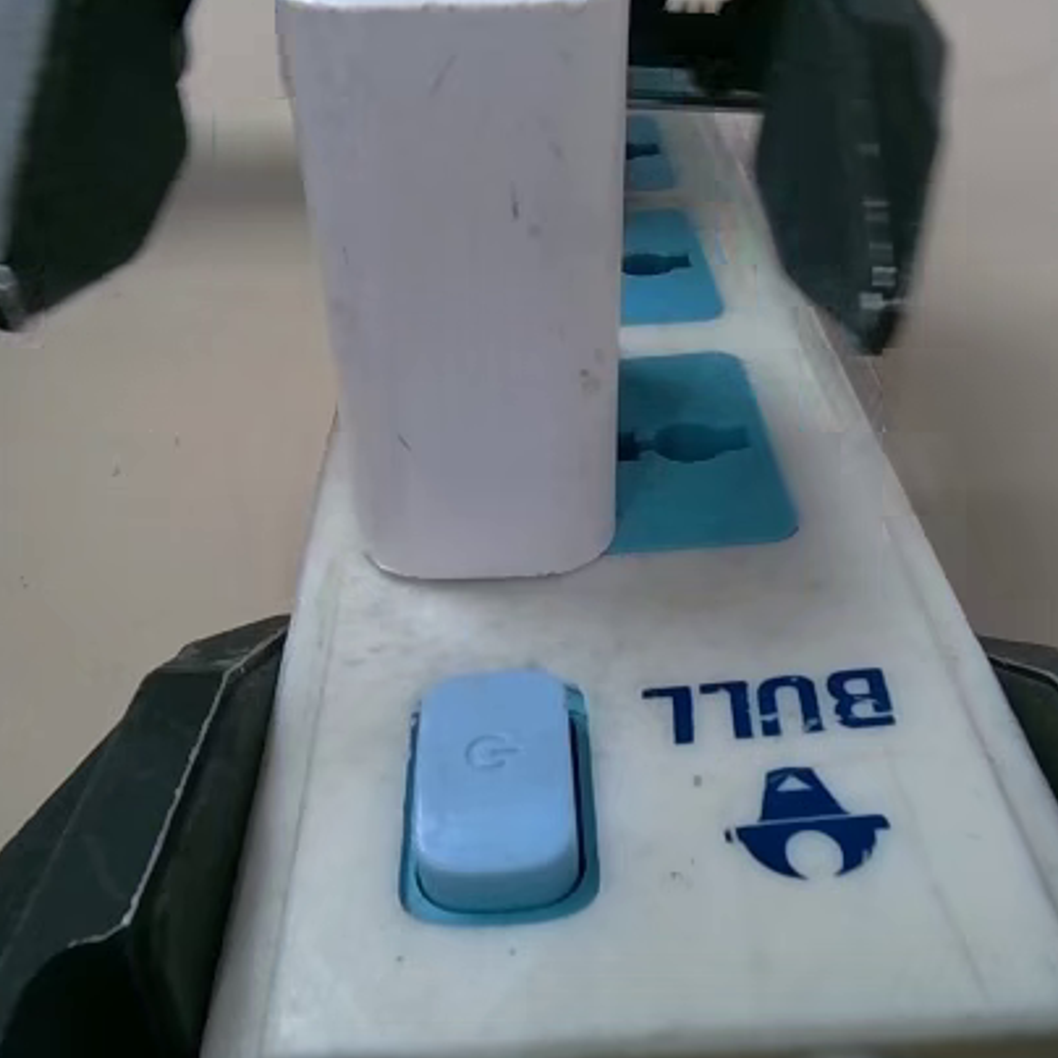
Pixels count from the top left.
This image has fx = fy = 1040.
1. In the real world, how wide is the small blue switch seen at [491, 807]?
1.1 centimetres.
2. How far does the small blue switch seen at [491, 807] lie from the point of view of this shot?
6.8 centimetres.
